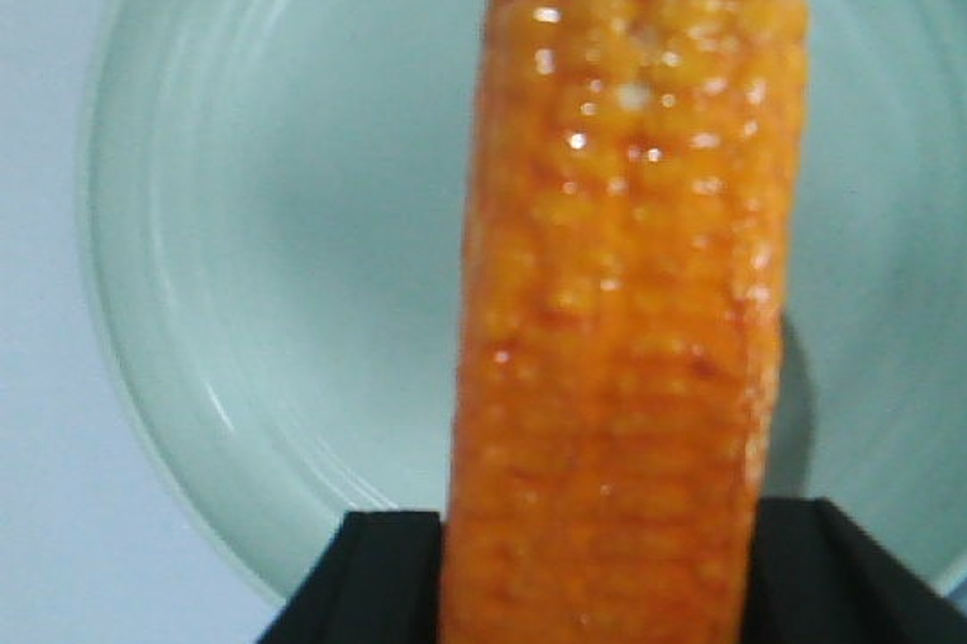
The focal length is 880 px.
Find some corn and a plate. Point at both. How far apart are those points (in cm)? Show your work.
Corn: pixel (640, 93), depth: about 8.1 cm
Plate: pixel (276, 152), depth: about 19.8 cm
Gap in the image plane: about 7.4 cm
Depth gap = 19.8 - 8.1 = 11.7 cm
Straight-line distance = sqrt(gap in the image plane^2 + depth gap^2) = sqrt(7.4^2 + 11.7^2) = 13.8 cm
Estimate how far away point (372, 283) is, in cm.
19.7
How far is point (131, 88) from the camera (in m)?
0.187
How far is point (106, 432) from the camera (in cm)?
22.4
